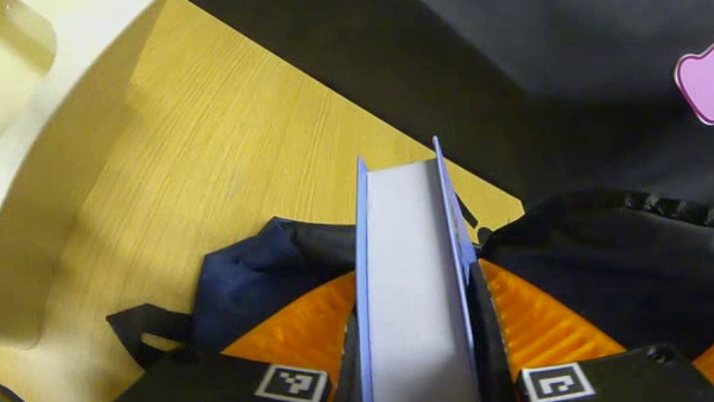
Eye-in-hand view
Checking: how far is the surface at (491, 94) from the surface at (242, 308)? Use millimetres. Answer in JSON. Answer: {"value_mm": 400}
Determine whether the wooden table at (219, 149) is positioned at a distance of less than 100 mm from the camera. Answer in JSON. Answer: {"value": false}
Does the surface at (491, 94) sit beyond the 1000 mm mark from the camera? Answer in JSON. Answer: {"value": false}
